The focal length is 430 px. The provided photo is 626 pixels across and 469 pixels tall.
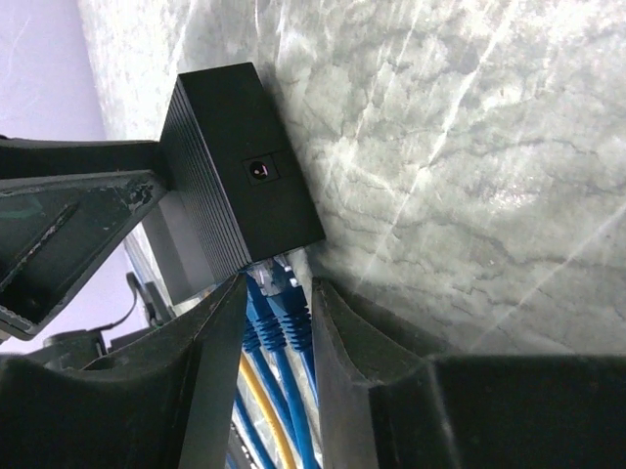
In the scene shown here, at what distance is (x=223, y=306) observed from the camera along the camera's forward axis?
0.11 m

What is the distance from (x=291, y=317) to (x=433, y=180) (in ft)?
0.26

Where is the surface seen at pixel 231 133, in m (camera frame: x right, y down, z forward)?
(-0.027, -0.034, 0.140)

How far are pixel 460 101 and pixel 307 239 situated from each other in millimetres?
69

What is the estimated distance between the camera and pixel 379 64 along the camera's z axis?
0.10 meters

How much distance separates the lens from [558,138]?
0.07m

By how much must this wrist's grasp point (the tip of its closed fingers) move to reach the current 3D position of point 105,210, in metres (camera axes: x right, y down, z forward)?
(-0.075, -0.028, 0.025)

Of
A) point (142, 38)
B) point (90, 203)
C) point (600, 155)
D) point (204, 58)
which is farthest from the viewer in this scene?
point (142, 38)

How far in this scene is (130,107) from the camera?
0.38 metres

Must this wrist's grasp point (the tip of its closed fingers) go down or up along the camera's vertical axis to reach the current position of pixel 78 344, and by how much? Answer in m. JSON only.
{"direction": "down", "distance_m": 0.094}

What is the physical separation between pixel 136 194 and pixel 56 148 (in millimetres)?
65

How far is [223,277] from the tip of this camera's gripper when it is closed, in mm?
23

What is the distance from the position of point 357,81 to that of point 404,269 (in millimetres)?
50

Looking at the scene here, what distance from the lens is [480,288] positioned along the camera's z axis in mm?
93

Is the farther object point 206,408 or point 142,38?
point 142,38

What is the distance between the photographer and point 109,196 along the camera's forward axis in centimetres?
17.2

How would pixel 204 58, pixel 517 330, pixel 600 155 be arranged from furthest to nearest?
1. pixel 204 58
2. pixel 517 330
3. pixel 600 155

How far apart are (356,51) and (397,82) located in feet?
0.05

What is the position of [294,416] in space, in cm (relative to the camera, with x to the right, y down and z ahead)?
(-0.8, 7.7, 17.8)

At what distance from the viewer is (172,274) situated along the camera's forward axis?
223mm

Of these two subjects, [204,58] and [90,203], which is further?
[204,58]

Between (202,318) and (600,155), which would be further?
(202,318)

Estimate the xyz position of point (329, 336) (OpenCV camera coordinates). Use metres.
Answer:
(0.003, 0.022, 0.091)

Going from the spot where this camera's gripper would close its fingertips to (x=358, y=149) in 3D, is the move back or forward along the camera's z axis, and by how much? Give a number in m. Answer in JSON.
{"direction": "back", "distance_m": 0.033}

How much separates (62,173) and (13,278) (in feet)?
0.21

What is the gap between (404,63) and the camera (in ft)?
0.31

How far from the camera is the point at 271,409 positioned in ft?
0.72
